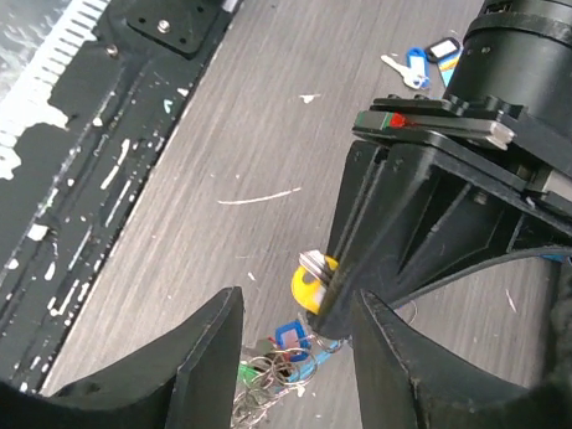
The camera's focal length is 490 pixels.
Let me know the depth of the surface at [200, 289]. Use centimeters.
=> around 41.5 centimeters
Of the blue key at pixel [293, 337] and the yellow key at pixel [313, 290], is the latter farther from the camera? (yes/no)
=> no
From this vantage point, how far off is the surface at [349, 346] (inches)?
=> around 17.1 inches
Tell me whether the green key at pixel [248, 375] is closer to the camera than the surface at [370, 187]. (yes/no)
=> no
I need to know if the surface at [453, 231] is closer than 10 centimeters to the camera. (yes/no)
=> no
